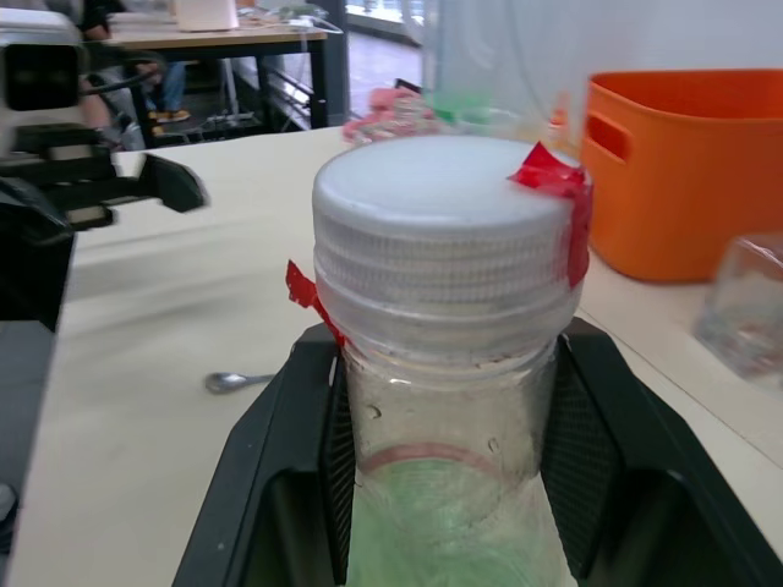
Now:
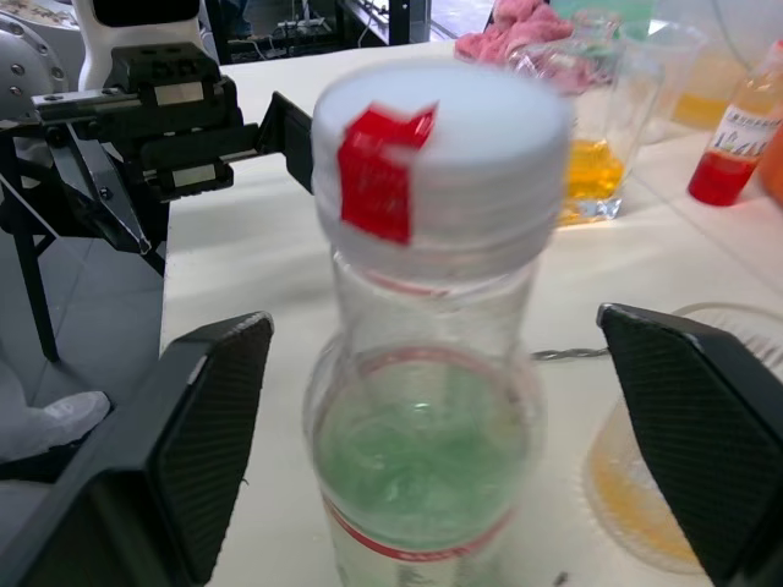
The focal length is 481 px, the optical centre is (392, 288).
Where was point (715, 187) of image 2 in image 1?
hidden
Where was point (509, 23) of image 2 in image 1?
[379, 111]
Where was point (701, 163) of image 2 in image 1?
hidden
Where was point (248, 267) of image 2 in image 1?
[138, 309]
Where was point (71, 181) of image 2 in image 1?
out of view
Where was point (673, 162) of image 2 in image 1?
hidden
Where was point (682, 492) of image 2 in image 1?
on the gripper
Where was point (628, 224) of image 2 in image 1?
hidden
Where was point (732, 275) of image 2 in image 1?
hidden
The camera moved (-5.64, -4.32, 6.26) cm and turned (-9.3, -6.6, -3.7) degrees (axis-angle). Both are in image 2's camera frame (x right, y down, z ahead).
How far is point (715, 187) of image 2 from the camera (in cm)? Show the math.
In image 1: hidden, so can't triangulate
Depth by eye: about 38.5 cm
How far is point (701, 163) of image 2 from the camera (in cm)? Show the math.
In image 1: hidden, so can't triangulate
Depth by eye: about 38.8 cm
